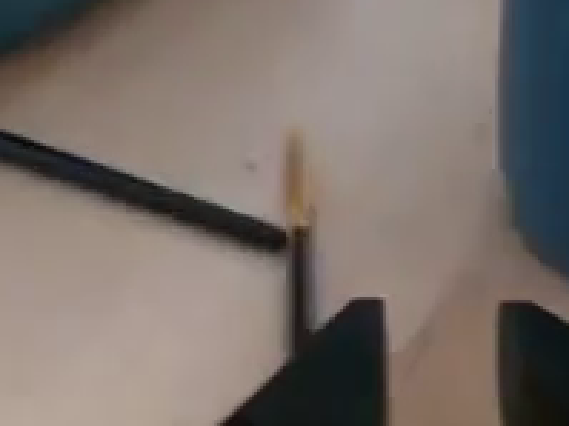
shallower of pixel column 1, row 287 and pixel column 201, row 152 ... pixel column 1, row 287
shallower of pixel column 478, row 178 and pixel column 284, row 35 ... pixel column 478, row 178
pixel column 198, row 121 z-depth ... 213 mm
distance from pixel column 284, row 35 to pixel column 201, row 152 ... 51 mm
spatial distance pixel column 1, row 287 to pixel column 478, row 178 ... 99 mm
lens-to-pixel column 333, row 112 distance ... 216 mm
